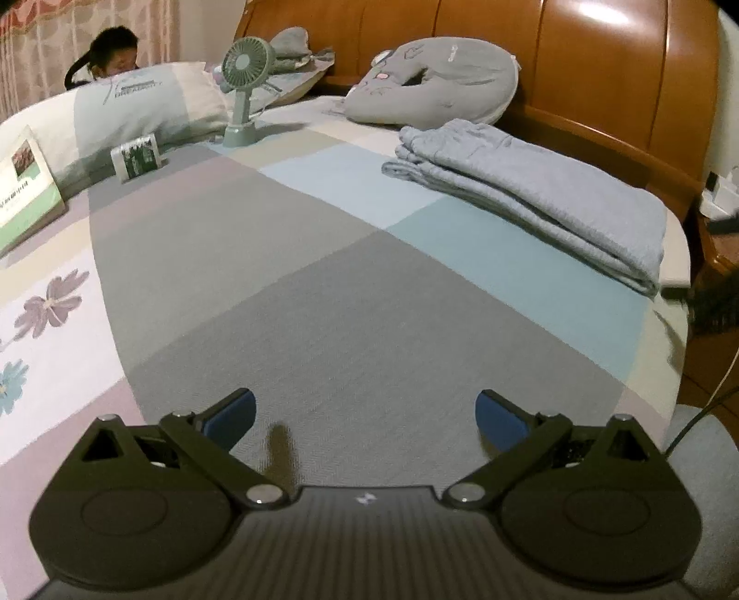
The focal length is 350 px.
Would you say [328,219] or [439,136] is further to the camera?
[439,136]

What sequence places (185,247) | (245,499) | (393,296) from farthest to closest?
(185,247), (393,296), (245,499)

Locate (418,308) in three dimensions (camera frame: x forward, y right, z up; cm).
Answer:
(23.2, 3.5, 0.3)

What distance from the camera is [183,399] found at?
175 mm

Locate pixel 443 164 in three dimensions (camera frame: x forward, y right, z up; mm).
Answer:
(357, 87, 166)

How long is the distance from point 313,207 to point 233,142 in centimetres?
31.9

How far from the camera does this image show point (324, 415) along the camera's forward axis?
6.79 inches

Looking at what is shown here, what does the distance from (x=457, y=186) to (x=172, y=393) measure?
0.327 m

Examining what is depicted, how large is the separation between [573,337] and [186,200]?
42.9cm

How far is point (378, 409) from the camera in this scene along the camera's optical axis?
0.176 meters

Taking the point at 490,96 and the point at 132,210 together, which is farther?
the point at 490,96

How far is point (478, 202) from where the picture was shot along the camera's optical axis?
1.127ft

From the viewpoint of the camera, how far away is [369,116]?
0.574 metres

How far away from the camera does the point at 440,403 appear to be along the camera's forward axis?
17.9cm

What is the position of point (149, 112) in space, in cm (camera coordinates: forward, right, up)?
(48.5, -41.9, 38.7)

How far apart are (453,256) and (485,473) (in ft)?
0.748

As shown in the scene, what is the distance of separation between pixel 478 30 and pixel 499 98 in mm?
242

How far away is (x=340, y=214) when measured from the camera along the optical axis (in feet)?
1.070

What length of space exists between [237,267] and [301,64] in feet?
2.790

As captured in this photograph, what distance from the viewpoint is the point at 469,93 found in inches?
19.09

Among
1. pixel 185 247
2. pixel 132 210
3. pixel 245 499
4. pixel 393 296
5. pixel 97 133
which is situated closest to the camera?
pixel 245 499

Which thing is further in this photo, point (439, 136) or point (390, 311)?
point (439, 136)

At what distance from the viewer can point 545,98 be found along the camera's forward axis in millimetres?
510
